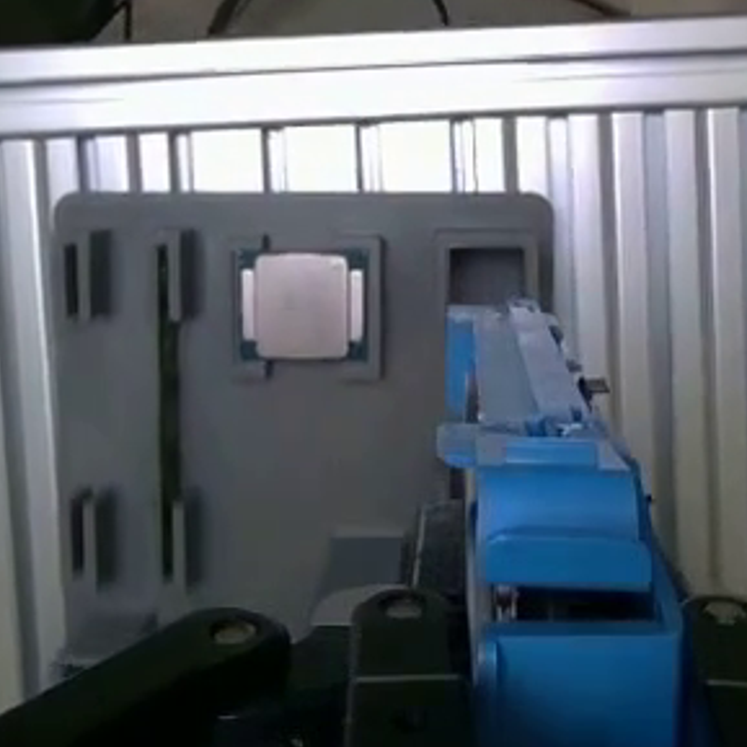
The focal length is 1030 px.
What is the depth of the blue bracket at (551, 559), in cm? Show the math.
Real span ≈ 2.2 cm
Edges: (468, 571), (655, 544)
Span in pixels = √((655 - 468)² + (571 - 544)²) = 189 px
Distance from the camera = focal length · real span / span in pixels = 1030 · 2.2 / 189 = 12.0 cm
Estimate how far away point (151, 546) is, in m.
0.41
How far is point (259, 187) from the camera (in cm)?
43.3
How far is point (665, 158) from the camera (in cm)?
43.5
